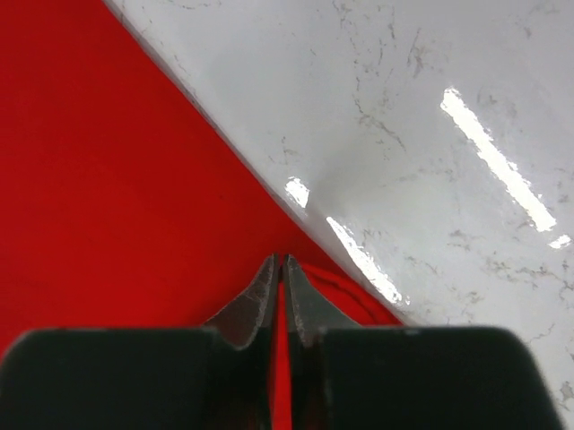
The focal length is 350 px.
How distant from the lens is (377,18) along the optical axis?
130 mm

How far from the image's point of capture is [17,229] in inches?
9.60

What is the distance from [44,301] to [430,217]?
0.942 ft

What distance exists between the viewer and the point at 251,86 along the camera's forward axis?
155 mm

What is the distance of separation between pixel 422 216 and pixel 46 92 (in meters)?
0.205

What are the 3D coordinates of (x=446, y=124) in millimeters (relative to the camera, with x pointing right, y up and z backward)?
(64, 36, -139)

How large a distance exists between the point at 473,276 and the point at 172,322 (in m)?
0.186

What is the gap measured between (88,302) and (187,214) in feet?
0.417

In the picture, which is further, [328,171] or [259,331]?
[328,171]

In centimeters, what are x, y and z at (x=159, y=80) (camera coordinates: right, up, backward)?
(-6.0, 6.4, -16.5)

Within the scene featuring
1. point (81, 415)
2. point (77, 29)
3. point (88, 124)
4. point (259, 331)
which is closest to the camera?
point (81, 415)

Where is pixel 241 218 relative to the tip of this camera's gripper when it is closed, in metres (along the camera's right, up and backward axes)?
(-0.021, 0.020, -0.035)

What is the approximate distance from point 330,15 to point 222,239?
0.120 m

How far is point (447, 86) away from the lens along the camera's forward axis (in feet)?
0.436

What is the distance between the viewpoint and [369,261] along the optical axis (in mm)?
174

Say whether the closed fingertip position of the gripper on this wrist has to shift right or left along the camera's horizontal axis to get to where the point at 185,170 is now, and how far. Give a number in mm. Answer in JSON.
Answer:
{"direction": "left", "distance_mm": 50}

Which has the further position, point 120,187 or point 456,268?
point 120,187

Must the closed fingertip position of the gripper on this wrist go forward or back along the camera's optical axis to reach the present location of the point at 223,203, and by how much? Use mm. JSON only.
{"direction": "forward", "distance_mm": 35}

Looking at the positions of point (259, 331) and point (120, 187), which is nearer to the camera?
point (259, 331)

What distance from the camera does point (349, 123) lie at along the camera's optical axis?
0.149 m

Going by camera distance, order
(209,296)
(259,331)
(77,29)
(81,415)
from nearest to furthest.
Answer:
(81,415) → (259,331) → (77,29) → (209,296)

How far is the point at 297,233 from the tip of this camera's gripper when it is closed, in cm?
3.3

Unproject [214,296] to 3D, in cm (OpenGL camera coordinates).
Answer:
(-4.3, -4.9, -21.6)

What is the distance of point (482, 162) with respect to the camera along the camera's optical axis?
0.460ft

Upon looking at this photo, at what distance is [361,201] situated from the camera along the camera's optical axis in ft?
0.532

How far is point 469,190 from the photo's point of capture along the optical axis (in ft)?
0.479
